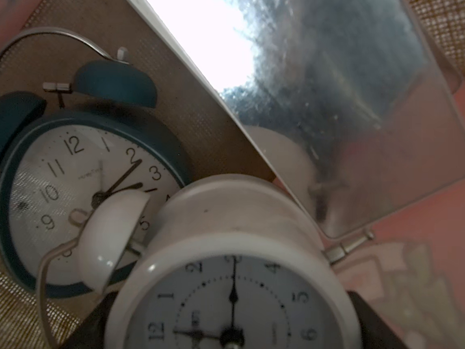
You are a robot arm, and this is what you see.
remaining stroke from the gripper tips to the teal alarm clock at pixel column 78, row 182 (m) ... 0.043
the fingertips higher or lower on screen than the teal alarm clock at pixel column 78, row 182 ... lower
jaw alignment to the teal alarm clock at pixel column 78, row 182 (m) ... 0.070 to the left; 0.022 up
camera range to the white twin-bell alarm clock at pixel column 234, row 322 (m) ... 0.084
